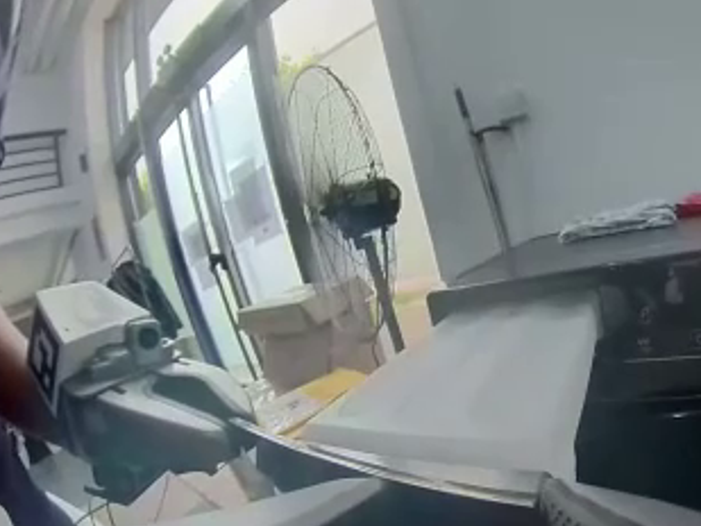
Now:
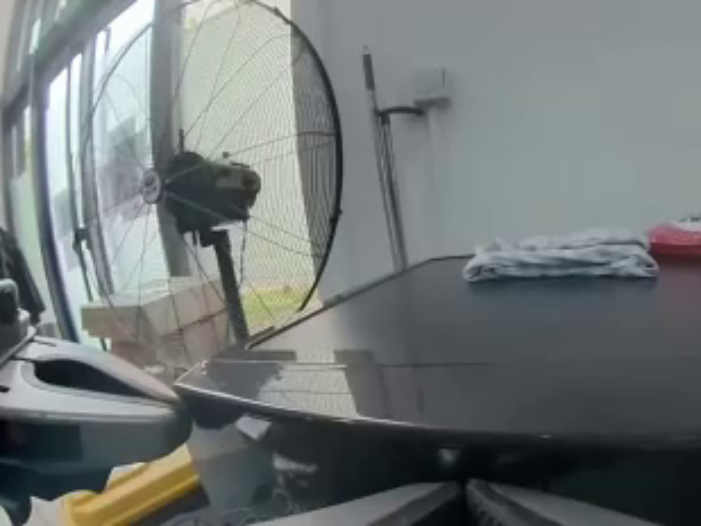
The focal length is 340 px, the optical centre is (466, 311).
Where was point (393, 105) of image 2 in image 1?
[484, 126]
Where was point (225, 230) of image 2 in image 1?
[371, 235]
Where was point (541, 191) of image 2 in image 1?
[610, 177]
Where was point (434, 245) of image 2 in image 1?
[530, 229]
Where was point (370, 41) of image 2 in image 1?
[457, 73]
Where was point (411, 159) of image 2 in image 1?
[505, 167]
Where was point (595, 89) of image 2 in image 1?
[642, 87]
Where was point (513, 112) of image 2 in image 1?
[579, 117]
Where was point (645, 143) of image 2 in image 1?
[691, 125]
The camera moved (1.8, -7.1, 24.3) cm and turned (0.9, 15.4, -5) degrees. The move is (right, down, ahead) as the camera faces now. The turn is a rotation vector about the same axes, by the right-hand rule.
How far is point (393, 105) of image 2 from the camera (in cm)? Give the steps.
In image 1: (484, 126)
Lens distortion: too large to triangulate
Depth by eye ≈ 78.2 cm
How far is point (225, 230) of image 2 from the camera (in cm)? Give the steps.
In image 1: (371, 235)
Lens distortion: too large to triangulate
Depth by eye ≈ 69.1 cm
